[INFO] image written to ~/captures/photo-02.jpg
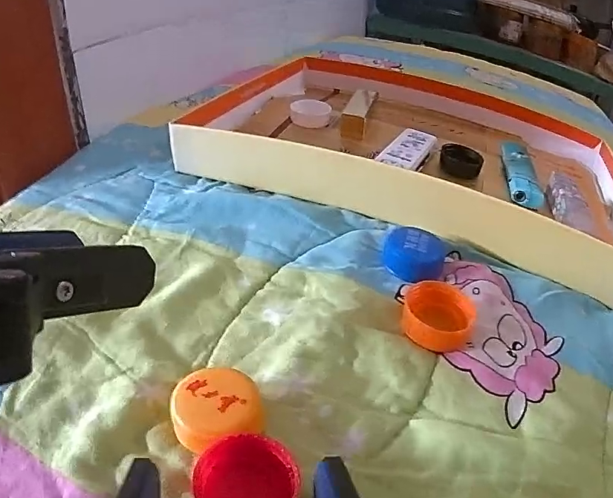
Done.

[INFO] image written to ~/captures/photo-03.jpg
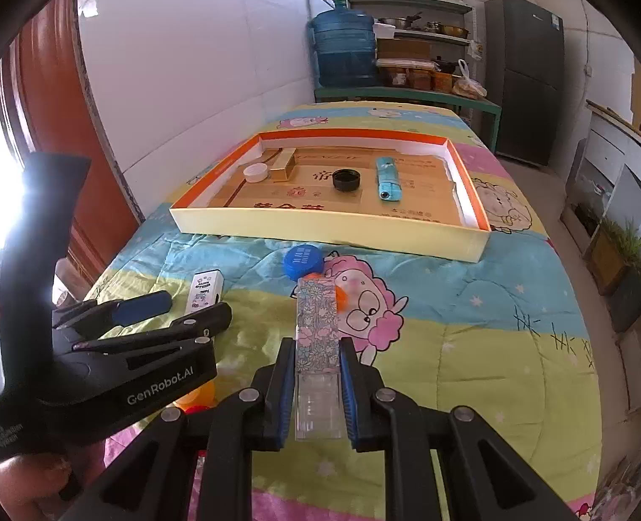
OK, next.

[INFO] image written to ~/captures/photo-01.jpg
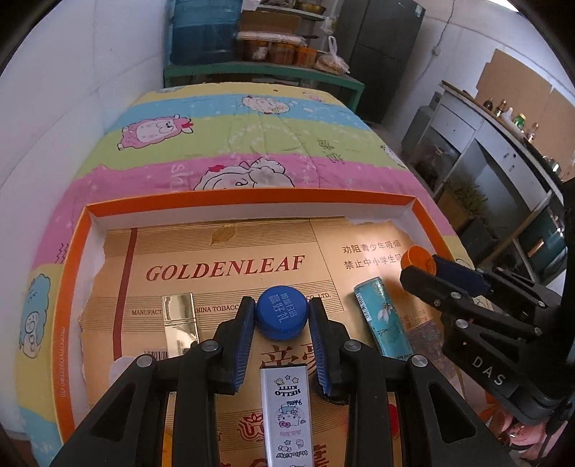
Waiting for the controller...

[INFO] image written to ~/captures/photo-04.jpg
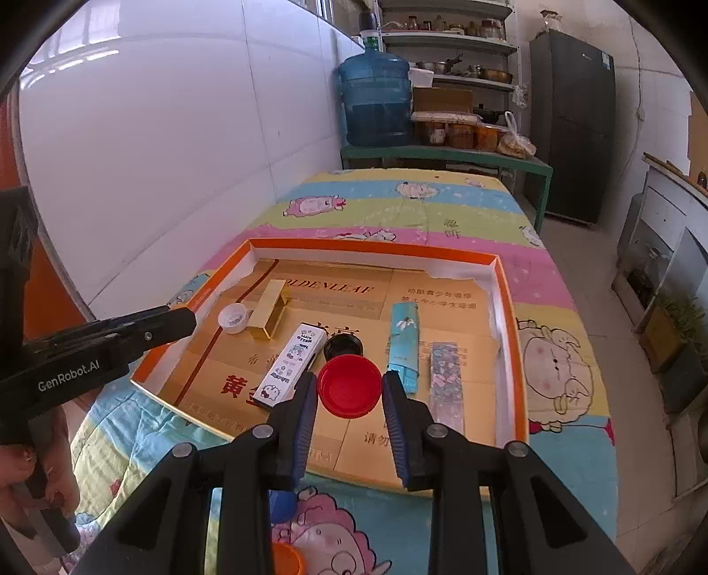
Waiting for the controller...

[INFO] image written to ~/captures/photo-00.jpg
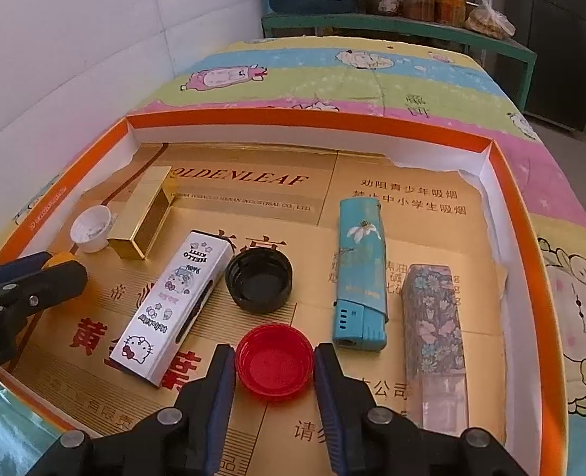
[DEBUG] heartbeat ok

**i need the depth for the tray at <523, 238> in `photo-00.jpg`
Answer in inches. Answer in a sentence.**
Along the camera's viewing axis, the tray at <523, 238> in `photo-00.jpg` is 5.5 inches out.

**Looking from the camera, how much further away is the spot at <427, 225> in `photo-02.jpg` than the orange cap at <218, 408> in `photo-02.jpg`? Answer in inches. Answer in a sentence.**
Depth-wise, the spot at <427, 225> in `photo-02.jpg` exceeds the orange cap at <218, 408> in `photo-02.jpg` by 4.2 inches.

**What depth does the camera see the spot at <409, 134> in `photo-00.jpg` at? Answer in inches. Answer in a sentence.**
The spot at <409, 134> in `photo-00.jpg` has a depth from the camera of 8.4 inches.

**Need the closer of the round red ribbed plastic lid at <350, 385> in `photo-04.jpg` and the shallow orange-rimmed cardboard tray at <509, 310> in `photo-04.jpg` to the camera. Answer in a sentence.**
Checking the round red ribbed plastic lid at <350, 385> in `photo-04.jpg` against the shallow orange-rimmed cardboard tray at <509, 310> in `photo-04.jpg`, the one with less depth is the round red ribbed plastic lid.

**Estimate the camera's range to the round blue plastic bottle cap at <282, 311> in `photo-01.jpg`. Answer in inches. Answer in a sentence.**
The estimated depth of the round blue plastic bottle cap at <282, 311> in `photo-01.jpg` from the camera is 4.7 inches.

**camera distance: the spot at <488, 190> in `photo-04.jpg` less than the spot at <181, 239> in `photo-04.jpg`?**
no

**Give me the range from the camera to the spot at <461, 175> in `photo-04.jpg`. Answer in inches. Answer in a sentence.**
The distance from the camera to the spot at <461, 175> in `photo-04.jpg` is 23.1 inches.

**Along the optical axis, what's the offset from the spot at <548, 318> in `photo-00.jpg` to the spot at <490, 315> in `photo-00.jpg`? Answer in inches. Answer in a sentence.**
Depth-wise, the spot at <490, 315> in `photo-00.jpg` exceeds the spot at <548, 318> in `photo-00.jpg` by 1.3 inches.

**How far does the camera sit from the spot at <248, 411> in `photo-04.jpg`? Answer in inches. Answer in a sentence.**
From where the picture was taken, the spot at <248, 411> in `photo-04.jpg` is about 7.4 inches away.

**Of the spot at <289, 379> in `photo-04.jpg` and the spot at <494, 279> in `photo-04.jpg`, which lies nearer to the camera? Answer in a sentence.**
Of the spot at <289, 379> in `photo-04.jpg` and the spot at <494, 279> in `photo-04.jpg`, the camera is closer to the spot at <289, 379> in `photo-04.jpg`.

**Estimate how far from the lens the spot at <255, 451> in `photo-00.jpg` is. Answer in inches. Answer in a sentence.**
The camera is separated from the spot at <255, 451> in `photo-00.jpg` by 4.1 inches.

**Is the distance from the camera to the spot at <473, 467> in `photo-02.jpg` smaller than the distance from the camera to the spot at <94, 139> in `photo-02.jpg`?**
yes

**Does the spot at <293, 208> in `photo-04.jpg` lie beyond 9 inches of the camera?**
yes

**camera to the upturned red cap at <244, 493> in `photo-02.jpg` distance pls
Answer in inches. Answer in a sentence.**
The depth of the upturned red cap at <244, 493> in `photo-02.jpg` is 4.6 inches.

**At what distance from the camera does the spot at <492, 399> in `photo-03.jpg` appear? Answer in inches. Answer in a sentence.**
The spot at <492, 399> in `photo-03.jpg` appears at a camera distance of 4.4 inches.

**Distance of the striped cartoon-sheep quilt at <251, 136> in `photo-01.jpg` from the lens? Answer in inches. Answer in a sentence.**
The striped cartoon-sheep quilt at <251, 136> in `photo-01.jpg` lies at roughly 10.4 inches from the camera.

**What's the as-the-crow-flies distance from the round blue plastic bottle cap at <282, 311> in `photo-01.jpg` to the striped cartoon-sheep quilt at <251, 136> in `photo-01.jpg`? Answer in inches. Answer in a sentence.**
The direct distance between the round blue plastic bottle cap at <282, 311> in `photo-01.jpg` and the striped cartoon-sheep quilt at <251, 136> in `photo-01.jpg` works out to 9.2 inches.

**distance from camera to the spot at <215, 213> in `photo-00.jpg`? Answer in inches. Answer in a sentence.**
Seen from the camera, the spot at <215, 213> in `photo-00.jpg` lies at a depth of 7.5 inches.

